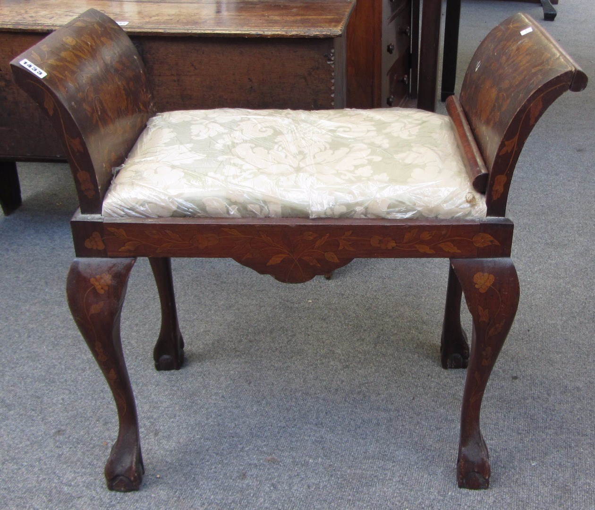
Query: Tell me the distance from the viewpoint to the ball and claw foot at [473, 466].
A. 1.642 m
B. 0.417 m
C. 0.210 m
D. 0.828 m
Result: A
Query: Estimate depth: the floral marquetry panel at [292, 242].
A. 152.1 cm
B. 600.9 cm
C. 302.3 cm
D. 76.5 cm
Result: A
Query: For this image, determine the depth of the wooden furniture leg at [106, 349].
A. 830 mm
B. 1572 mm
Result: B
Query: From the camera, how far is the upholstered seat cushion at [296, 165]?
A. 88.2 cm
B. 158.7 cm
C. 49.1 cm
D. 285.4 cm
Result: B
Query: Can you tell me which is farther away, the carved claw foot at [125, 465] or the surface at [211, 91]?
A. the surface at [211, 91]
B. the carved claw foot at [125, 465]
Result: A
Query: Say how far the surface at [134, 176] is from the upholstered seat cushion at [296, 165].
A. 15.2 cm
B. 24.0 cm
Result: B
